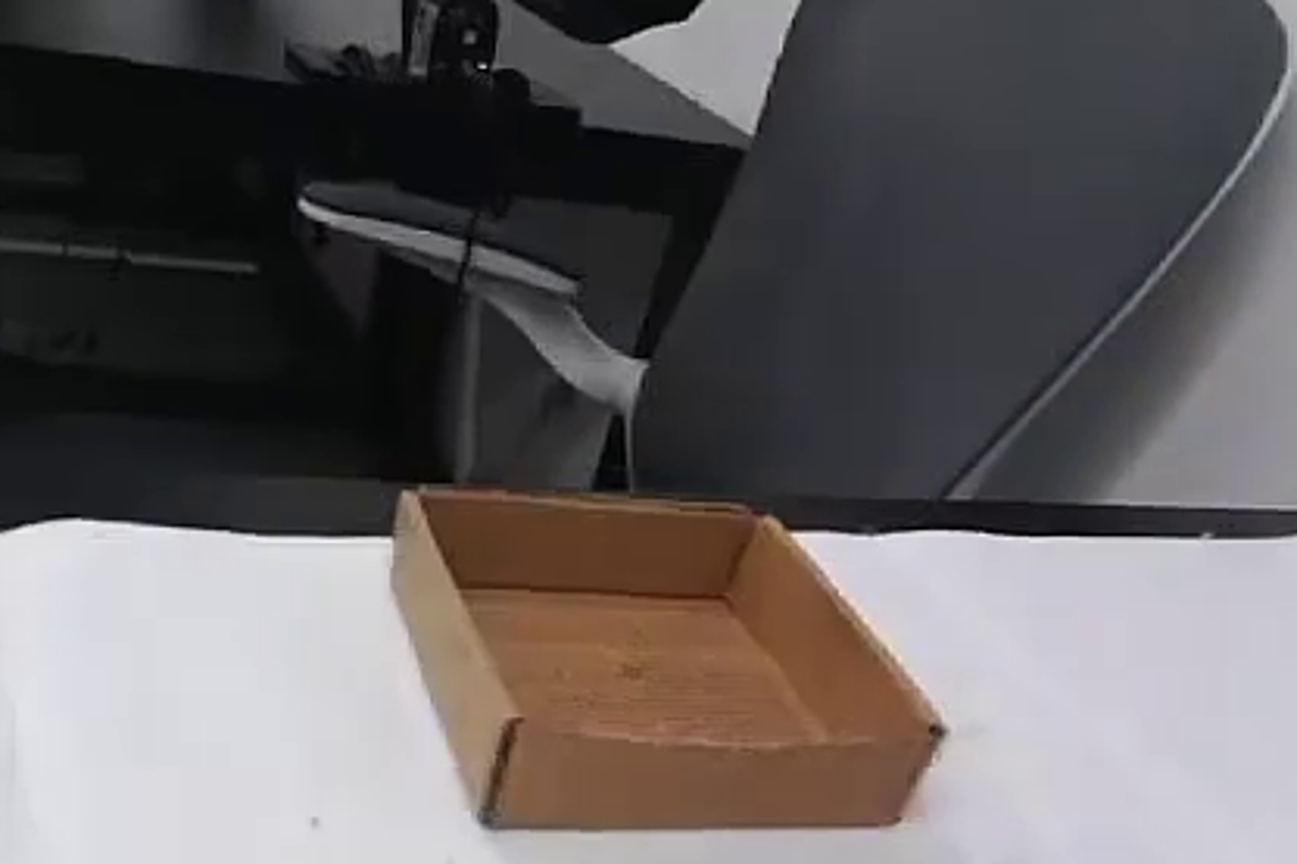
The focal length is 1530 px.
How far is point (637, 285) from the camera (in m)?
1.528
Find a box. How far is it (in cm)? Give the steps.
Location: (637, 662)
Edges: (419, 659), (893, 659)
Size in pixels = 893 − 419 = 474 px
Physical size ≈ 16.1 cm
Depth = focal length × physical size ÷ size in pixels = 1530 × 16.1 ÷ 474 = 52.0 cm
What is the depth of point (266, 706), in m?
0.489
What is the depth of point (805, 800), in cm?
48.8
